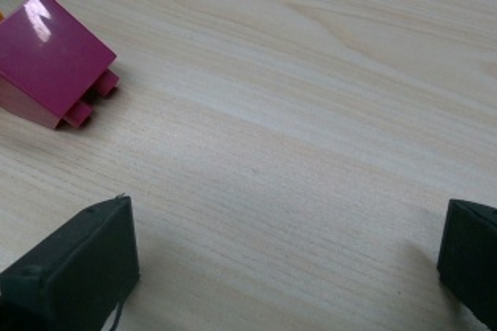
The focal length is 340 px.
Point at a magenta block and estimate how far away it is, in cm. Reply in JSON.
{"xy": [40, 59], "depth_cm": 10.8}
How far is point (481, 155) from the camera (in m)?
0.121
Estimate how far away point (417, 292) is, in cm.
9.9
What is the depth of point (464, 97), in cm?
13.3
